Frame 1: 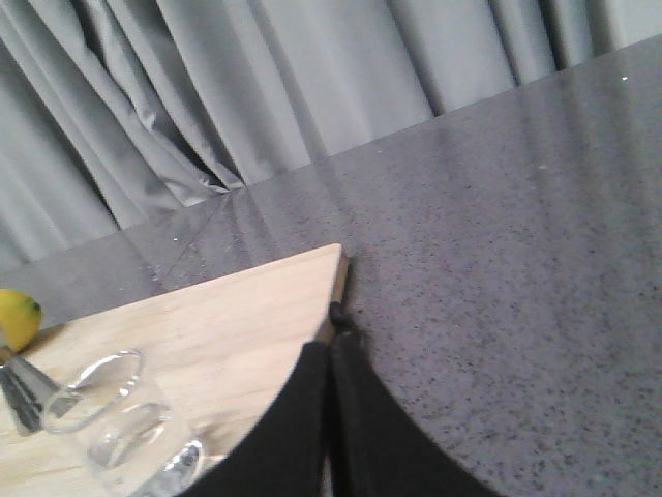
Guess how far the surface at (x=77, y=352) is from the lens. around 418 mm
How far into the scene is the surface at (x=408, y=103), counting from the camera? around 682 mm
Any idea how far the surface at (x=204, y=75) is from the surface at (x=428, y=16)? around 302 mm
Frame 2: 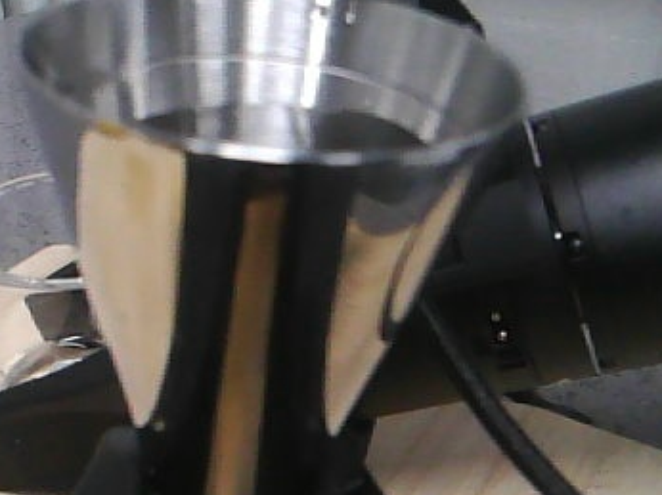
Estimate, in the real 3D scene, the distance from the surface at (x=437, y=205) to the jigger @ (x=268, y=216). around 15 mm
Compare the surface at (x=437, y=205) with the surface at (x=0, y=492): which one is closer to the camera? the surface at (x=437, y=205)
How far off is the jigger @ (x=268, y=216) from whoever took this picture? around 69 mm
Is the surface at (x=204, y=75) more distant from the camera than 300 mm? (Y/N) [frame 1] Y
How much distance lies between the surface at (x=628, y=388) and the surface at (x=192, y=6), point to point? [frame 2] around 242 mm
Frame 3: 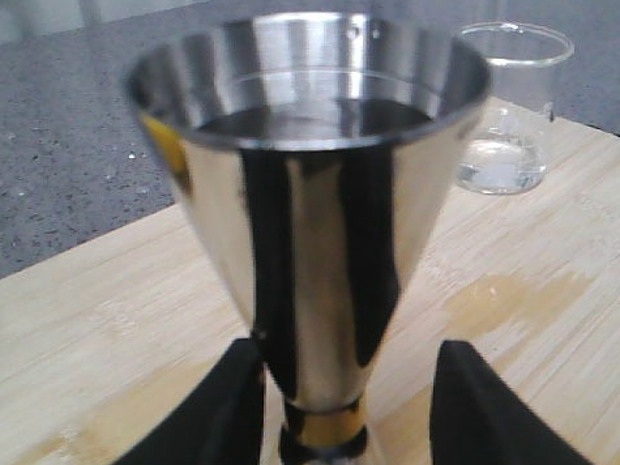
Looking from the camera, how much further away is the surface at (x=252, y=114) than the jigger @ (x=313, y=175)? around 29 mm
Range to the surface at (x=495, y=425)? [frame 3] around 85 mm
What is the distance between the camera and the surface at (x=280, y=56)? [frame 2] around 102 mm
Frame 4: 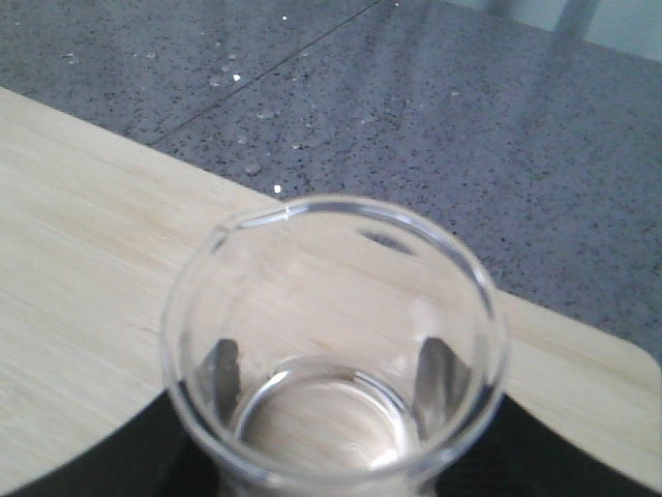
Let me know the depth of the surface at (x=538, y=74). around 341 mm
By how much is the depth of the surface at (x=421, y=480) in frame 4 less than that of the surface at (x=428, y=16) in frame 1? 554 mm
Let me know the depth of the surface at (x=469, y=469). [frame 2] around 239 mm
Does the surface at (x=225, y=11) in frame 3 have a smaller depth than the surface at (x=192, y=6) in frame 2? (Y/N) N
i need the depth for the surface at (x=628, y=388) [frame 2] around 305 mm
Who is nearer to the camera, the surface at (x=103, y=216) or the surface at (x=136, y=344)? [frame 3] the surface at (x=136, y=344)
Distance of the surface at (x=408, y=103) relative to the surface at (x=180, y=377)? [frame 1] around 491 mm
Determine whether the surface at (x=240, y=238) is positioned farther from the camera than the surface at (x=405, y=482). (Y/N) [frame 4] Y
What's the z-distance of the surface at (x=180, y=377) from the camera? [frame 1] around 321 mm
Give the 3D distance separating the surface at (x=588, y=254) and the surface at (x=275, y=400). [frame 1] around 266 mm
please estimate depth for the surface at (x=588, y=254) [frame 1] around 299 mm
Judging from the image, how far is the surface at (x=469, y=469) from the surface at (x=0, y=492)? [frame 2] around 114 mm
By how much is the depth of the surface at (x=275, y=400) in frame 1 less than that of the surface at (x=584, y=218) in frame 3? 168 mm
